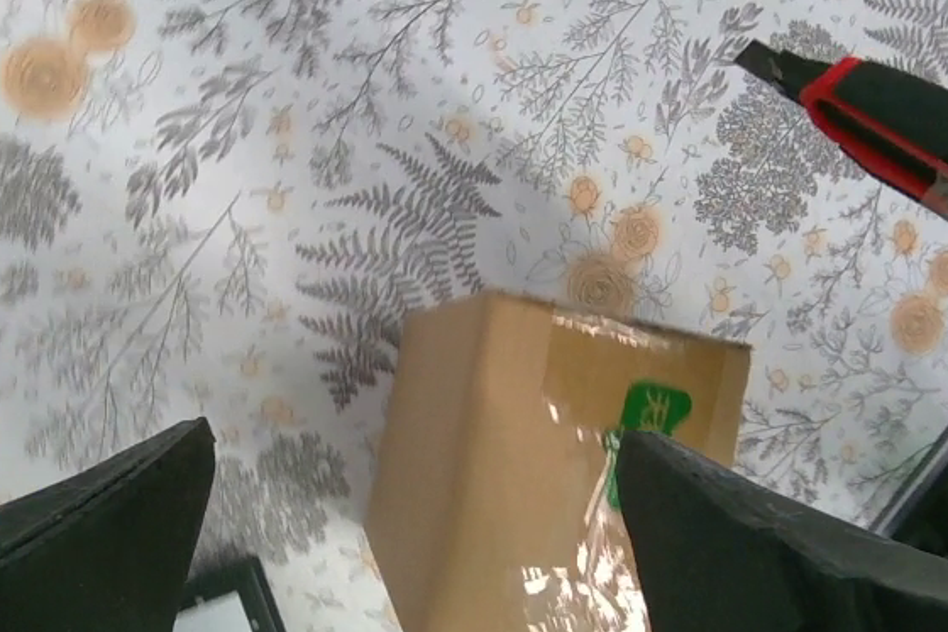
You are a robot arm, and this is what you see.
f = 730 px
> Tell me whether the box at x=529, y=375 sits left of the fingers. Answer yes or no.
No
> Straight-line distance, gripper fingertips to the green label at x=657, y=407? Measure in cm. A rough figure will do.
~11 cm
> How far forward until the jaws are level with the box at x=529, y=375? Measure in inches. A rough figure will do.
~2 in
